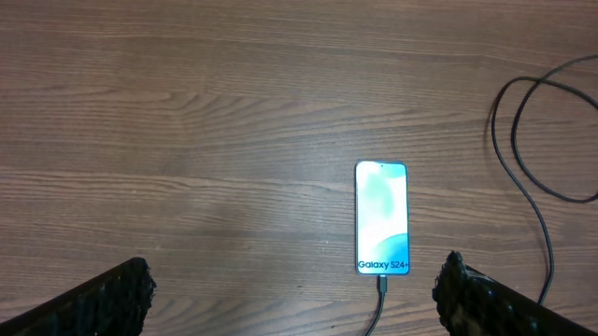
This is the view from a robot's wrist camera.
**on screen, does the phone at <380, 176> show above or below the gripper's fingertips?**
Above

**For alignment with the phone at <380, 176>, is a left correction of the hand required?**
No

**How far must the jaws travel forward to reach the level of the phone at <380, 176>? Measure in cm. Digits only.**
32.0

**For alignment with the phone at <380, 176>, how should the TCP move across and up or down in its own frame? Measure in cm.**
11.7 right, then 13.3 down

